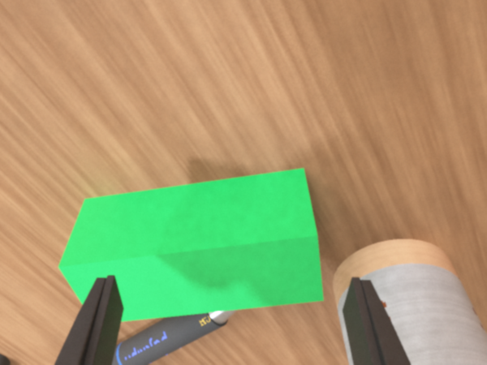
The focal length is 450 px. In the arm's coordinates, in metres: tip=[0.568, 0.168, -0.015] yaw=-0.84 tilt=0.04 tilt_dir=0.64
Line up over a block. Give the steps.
Block: pixel (200, 246)
Spot straight below the gripper: (232, 159)
Error right in the picture: about -0.012 m
Error up in the picture: about -0.013 m
Picture right, in the arm's axes = (cos(yaw), sin(yaw)) = (cos(-0.84), sin(-0.84)) = (0.667, -0.745)
Picture up, in the arm's axes = (-sin(yaw), cos(yaw)) = (0.745, 0.667)
Move = error right * picture right + error up * picture up = -0.012 * (0.667, -0.745) + (-0.013) * (0.745, 0.667) = (-0.018, 0.000) m
New position = tip + move = (0.568, 0.168) + (-0.018, 0.000) = (0.550, 0.168) m
Length of the move = sqrt((-0.018)^2 + 0.000^2) = 0.018 m
Already lined up (within 0.02 m)? 0.018 < 0.02, so yes
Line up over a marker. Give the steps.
Marker: pixel (168, 337)
Spot straight below the gripper: (232, 159)
Error right in the picture: about -0.034 m
Error up in the picture: about -0.107 m
Picture right, in the arm's axes = (cos(yaw), sin(yaw)) = (cos(-0.84), sin(-0.84)) = (0.667, -0.745)
Picture up, in the arm's axes = (-sin(yaw), cos(yaw)) = (0.745, 0.667)
Move = error right * picture right + error up * picture up = -0.034 * (0.667, -0.745) + (-0.107) * (0.745, 0.667) = (-0.102, -0.046) m
New position = tip + move = (0.568, 0.168) + (-0.102, -0.046) = (0.466, 0.122) m
Length of the move = sqrt((-0.102)^2 + (-0.046)^2) = 0.112 m
Already lined up (within 0.02 m)? 0.112 >= 0.02, so no
